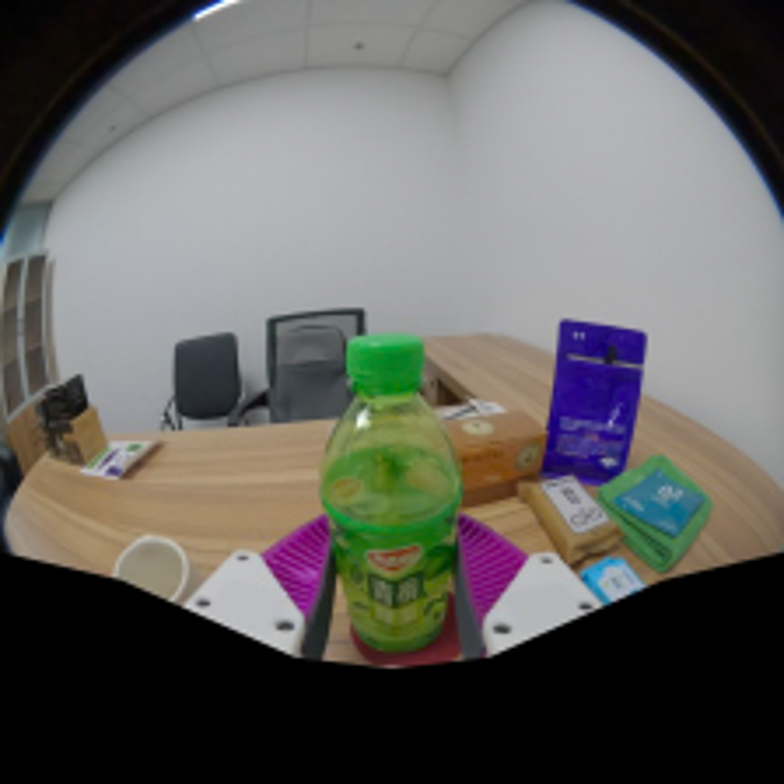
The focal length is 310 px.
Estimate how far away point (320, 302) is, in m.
1.481
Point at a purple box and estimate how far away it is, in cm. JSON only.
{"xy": [596, 397], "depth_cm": 30.0}
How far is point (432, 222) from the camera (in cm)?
145.6
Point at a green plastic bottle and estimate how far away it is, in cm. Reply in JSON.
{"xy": [393, 491], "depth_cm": 9.3}
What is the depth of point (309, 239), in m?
1.373
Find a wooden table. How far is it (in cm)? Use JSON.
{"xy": [246, 474], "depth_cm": 37.2}
